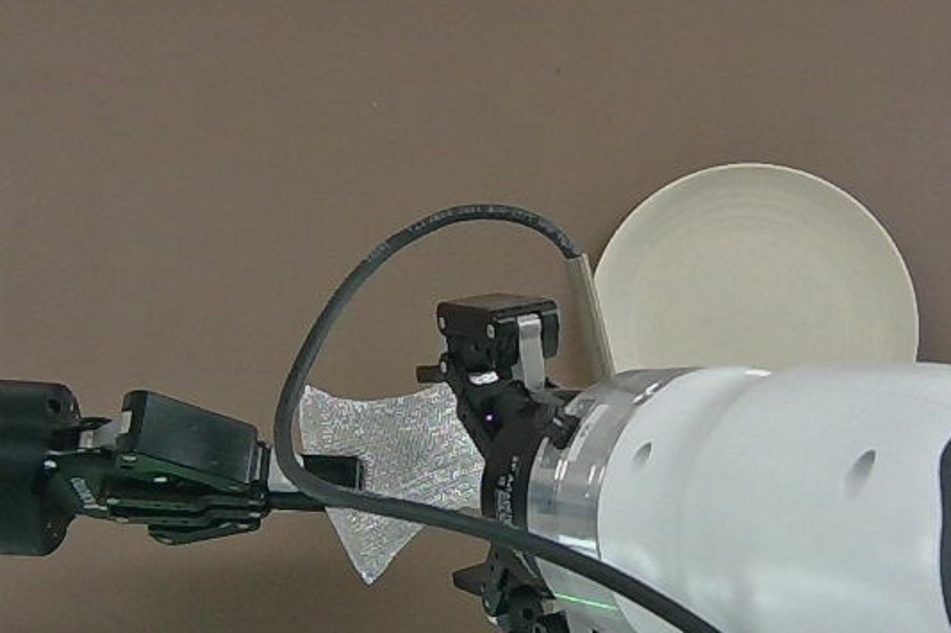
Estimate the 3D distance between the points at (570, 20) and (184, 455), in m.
0.510
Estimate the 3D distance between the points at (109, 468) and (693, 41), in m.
0.550
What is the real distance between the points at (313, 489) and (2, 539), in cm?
12.6
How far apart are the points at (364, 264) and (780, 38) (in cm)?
34.1
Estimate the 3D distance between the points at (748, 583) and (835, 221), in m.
0.612
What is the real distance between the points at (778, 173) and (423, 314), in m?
0.267
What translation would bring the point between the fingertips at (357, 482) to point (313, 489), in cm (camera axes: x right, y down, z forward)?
-1.8, 0.2, -1.2
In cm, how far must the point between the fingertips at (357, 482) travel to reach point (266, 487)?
4.1
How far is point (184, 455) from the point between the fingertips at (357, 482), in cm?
8.4
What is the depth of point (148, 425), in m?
0.481
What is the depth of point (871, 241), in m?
0.846
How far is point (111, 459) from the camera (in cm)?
49.4
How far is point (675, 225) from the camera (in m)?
0.852
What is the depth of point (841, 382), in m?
0.282
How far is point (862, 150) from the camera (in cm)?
87.7
